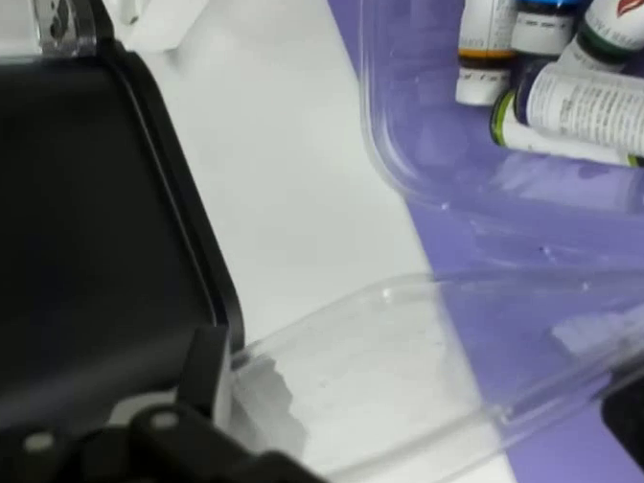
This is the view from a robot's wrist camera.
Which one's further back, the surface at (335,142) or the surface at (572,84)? The surface at (335,142).
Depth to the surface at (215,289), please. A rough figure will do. 48 cm.
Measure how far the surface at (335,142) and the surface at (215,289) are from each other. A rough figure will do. 15 cm.
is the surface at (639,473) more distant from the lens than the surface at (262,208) No.
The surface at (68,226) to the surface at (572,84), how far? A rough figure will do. 31 cm.
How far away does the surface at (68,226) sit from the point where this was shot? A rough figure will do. 44 cm.
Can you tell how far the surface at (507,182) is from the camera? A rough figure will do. 32 cm.
